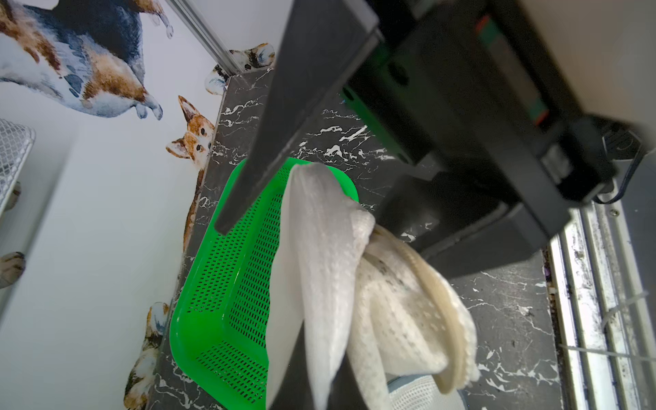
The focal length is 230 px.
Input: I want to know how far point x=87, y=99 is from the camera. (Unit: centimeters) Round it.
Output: 41 centimeters
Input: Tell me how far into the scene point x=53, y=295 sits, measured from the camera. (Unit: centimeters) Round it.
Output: 37 centimeters
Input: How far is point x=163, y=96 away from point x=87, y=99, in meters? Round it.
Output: 0.15 meters
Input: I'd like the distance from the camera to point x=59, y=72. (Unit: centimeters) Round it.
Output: 38 centimeters
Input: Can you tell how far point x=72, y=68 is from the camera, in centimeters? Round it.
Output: 39 centimeters
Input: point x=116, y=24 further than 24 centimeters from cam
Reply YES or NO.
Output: YES
